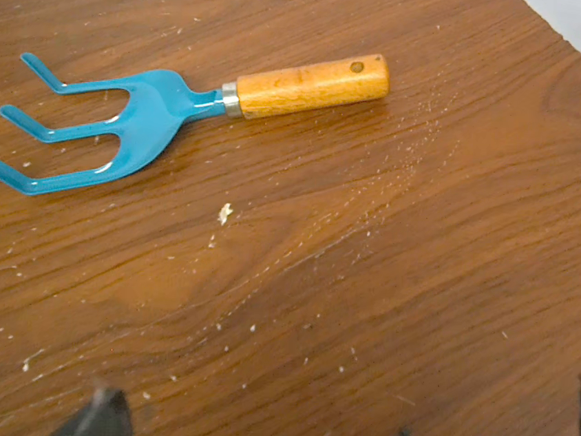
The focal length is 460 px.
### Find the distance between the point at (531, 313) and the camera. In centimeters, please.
Roughly 19.7 cm.

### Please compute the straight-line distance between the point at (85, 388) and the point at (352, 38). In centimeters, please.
That's roughly 22.8 cm.

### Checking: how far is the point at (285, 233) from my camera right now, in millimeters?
It's 228 mm away.

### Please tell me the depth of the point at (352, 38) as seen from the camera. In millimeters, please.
290 mm.

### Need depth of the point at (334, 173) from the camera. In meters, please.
Approximately 0.241 m.

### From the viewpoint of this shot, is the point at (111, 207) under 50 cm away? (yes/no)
Yes

